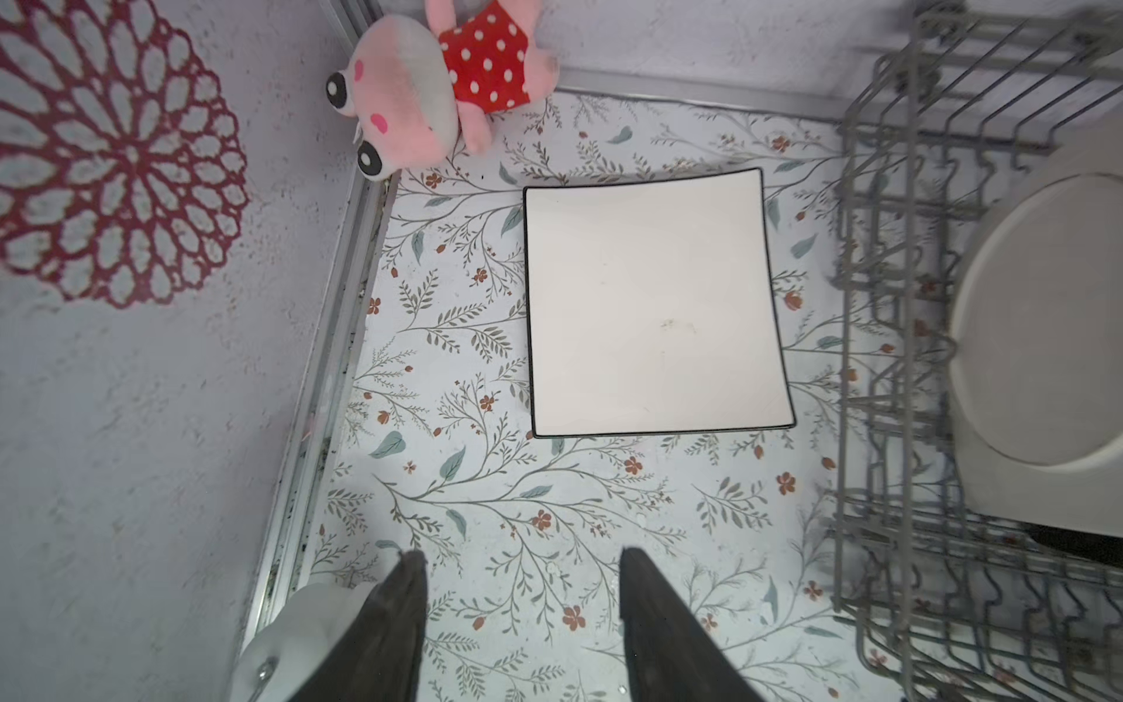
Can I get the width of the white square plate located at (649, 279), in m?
Roughly 0.223 meters.
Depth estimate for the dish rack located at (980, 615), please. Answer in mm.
306 millimeters from the camera.
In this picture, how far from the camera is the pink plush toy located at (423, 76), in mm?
I'd estimate 332 millimeters.
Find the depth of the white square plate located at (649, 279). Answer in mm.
Somewhere near 365 millimeters.
